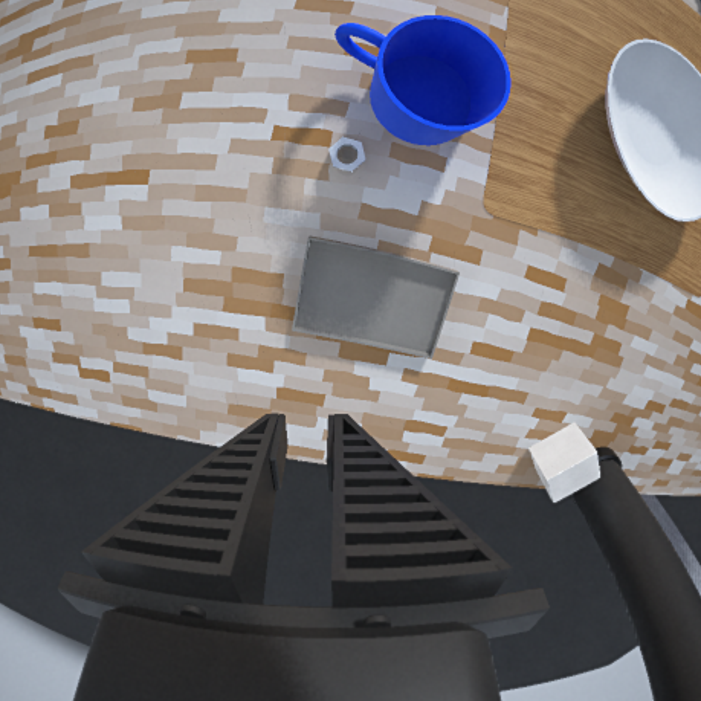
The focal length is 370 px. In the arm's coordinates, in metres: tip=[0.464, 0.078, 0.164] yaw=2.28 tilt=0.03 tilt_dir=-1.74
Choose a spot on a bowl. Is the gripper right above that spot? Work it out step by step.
Bowl: pixel (652, 144)
Spot straight below the gripper: (331, 279)
Gap right in the picture ≈ 0.313 m
Gap up in the picture ≈ 0.181 m
Picture right, in the arm's axes = (cos(yaw), sin(yaw)) = (cos(2.28), sin(2.28)) = (-0.651, 0.759)
Picture up, in the arm's axes = (-sin(yaw), cos(yaw)) = (-0.759, -0.651)
Move = gap right * picture right + gap up * picture up = 0.313 * (-0.651, 0.759) + 0.181 * (-0.759, -0.651) = (-0.341, 0.120) m
Target = tip + move = (0.464, 0.078) + (-0.341, 0.120) = (0.123, 0.198) m
Length of the move = sqrt((-0.341)^2 + 0.120^2) = 0.361 m
Lined up (within 0.02 m)? 0.361 >= 0.02, so no
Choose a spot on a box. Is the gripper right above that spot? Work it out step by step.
Box: pixel (565, 461)
Spot straight below the gripper: (331, 279)
Gap right in the picture ≈ 0.257 m
Gap up in the picture ≈ -0.169 m
Picture right, in the arm's axes = (cos(yaw), sin(yaw)) = (cos(2.28), sin(2.28)) = (-0.651, 0.759)
Picture up, in the arm's axes = (-sin(yaw), cos(yaw)) = (-0.759, -0.651)
Move = gap right * picture right + gap up * picture up = 0.257 * (-0.651, 0.759) + (-0.169) * (-0.759, -0.651) = (-0.039, 0.305) m
Target = tip + move = (0.464, 0.078) + (-0.039, 0.305) = (0.425, 0.383) m
Length of the move = sqrt((-0.039)^2 + 0.305^2) = 0.307 m
Lined up (within 0.02 m)? 0.307 >= 0.02, so no
